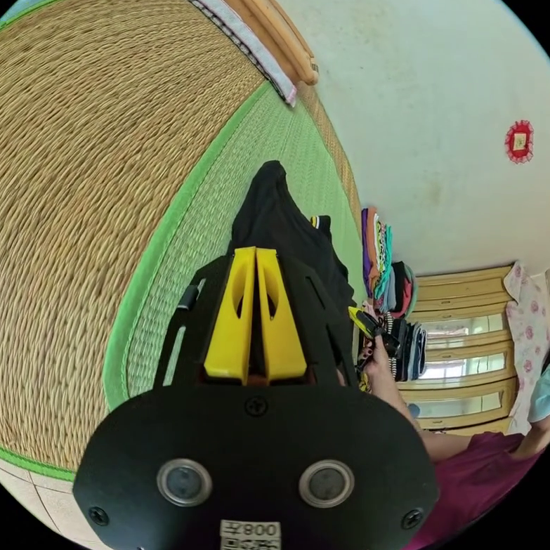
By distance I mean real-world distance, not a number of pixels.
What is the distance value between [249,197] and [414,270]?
10.278ft

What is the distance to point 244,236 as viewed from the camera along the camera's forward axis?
0.963 feet

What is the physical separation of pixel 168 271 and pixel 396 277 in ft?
8.73

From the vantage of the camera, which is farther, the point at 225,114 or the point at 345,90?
the point at 345,90

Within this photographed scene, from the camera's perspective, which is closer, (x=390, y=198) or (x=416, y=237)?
(x=390, y=198)

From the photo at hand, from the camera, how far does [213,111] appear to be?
25.7 centimetres

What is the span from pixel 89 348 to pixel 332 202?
0.93 meters

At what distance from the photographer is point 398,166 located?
4.133ft

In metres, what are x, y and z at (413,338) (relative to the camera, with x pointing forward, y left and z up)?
(1.910, -1.591, -0.752)

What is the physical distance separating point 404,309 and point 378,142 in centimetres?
186.2

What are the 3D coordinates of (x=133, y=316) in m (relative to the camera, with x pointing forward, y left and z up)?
(0.161, 0.137, -0.044)

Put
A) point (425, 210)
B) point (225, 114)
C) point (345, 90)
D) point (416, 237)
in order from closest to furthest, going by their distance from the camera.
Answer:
point (225, 114) → point (345, 90) → point (425, 210) → point (416, 237)

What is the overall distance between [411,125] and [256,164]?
1.37 meters

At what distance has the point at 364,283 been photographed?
160.7 centimetres

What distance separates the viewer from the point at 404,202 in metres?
1.57

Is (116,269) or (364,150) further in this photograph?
(364,150)

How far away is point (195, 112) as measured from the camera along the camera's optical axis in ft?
0.74

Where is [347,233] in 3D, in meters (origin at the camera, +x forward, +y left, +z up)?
(1.075, -0.416, 0.230)

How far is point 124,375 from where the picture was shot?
144 mm

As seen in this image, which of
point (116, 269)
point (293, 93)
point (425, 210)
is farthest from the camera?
point (425, 210)

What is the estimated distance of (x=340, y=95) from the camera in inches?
34.94

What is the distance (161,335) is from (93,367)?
0.08 metres

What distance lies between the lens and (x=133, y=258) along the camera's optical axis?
16.8cm
